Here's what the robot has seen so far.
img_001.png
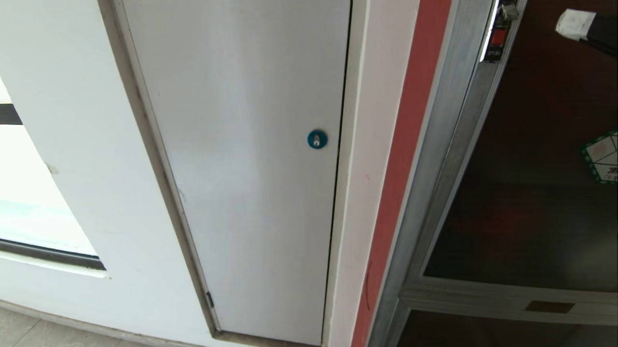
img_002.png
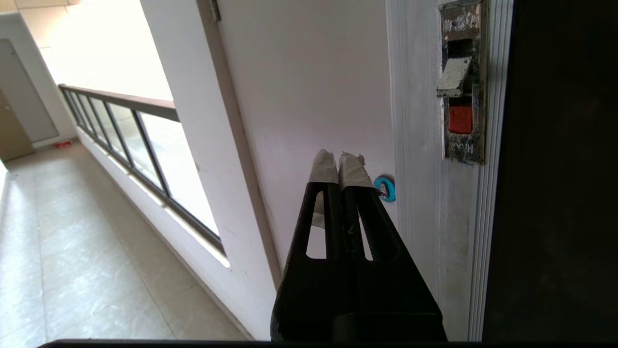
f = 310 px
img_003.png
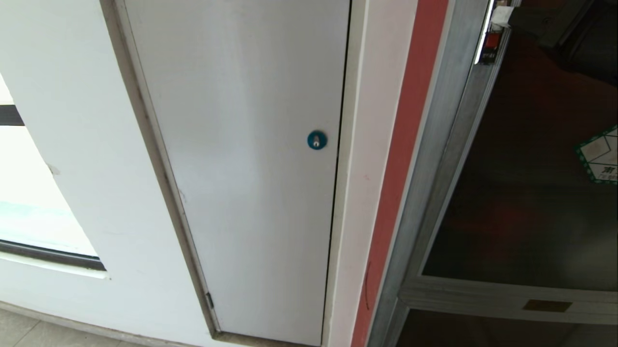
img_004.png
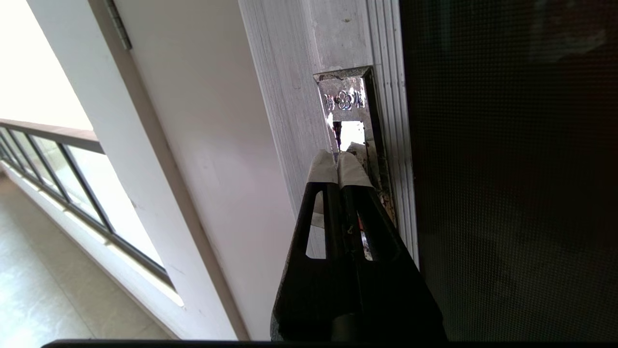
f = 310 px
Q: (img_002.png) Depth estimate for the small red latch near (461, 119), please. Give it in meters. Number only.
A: 0.16
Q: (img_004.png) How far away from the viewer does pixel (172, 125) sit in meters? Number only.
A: 0.63
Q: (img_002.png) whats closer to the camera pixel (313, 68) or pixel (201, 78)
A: pixel (313, 68)
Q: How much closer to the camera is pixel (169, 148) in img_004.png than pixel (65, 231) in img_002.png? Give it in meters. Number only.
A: 2.35
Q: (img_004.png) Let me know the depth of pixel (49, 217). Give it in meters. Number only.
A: 3.52
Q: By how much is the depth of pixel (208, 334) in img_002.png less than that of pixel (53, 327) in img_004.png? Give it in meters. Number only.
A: 0.35
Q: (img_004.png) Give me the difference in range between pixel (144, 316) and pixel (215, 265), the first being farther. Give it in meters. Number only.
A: 1.09
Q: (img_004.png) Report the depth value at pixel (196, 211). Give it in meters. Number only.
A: 0.78
